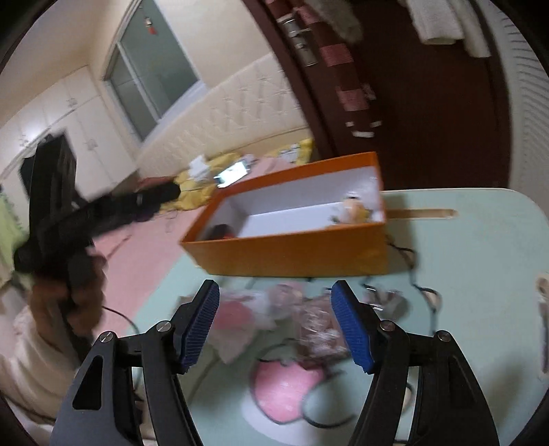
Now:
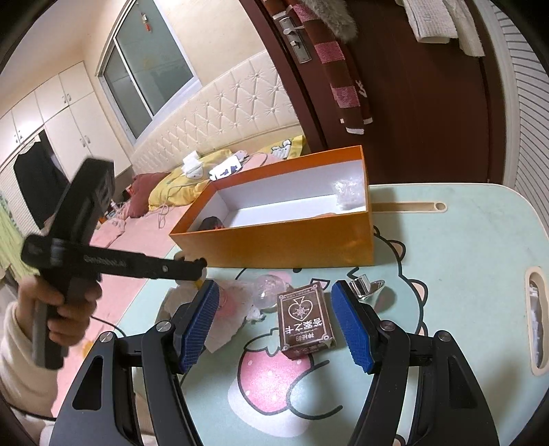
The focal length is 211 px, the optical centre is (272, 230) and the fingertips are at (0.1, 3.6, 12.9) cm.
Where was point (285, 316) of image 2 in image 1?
[299, 327]
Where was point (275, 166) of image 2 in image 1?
[288, 173]
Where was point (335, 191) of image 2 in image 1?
[348, 198]
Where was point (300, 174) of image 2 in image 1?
[314, 181]
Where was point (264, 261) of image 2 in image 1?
[276, 271]
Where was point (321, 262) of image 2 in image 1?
[335, 271]
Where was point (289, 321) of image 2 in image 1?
[303, 332]
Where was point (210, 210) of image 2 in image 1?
[220, 217]
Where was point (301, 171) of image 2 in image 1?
[315, 178]
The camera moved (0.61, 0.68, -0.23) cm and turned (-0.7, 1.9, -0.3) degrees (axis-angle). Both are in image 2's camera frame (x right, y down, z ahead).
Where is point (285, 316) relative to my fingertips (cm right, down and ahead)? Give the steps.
Same point in image 1: (299, 327)
Lens distortion: small
Corrected for the turn = (299, 327) rotated by (0.7, -1.9, 0.3) degrees = (291, 324)
Disparity in y = 324 - 316 = 8 px, too small to triangulate
Estimated depth ≈ 15.7 cm
Right of the camera ≈ 1.0 cm
Down from the camera ≈ 6.8 cm
From the fingertips = (right, down, depth) - fingertips = (1.0, 6.8, 15.7) - (0.1, 3.6, 12.9) = (0.9, 3.2, 2.8) cm
Would the fingertips close on that exact spot? no
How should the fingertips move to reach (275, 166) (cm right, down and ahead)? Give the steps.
Same point in image 1: (288, 173)
Lens distortion: small
Corrected for the turn = (288, 173) rotated by (0.7, -1.9, 0.3) degrees = (281, 170)
Disparity in x = 281 - 275 = 6 px, too small to triangulate
Estimated depth ≈ 27.6 cm
Right of the camera ≈ 0.3 cm
Down from the camera ≈ -8.7 cm
From the fingertips = (right, down, depth) - fingertips = (0.3, -8.7, 27.6) - (0.1, 3.6, 12.9) = (0.2, -12.3, 14.7) cm
Would the fingertips close on that exact spot? no
